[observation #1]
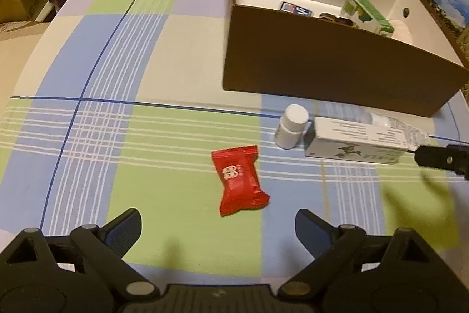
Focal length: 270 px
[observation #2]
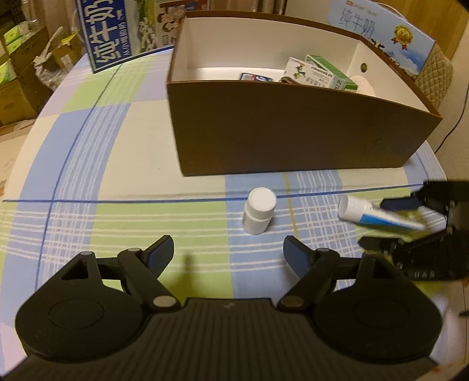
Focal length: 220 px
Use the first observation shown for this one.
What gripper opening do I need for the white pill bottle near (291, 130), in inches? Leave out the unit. 1.2
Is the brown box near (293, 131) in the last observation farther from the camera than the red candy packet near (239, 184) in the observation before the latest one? No.
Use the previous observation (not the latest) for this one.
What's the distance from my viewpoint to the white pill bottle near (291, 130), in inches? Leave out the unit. 10.2
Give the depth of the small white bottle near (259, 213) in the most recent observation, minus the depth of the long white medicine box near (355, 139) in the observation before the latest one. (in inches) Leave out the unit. -2.9
